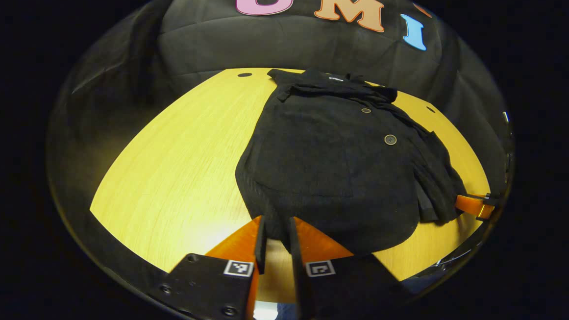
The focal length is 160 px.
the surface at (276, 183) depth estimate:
15.9 cm
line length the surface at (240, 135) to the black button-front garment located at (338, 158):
13.9 cm
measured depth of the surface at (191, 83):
59.1 cm
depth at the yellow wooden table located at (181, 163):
17.2 cm
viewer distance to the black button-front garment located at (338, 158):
18.5 cm
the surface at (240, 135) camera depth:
21.5 cm
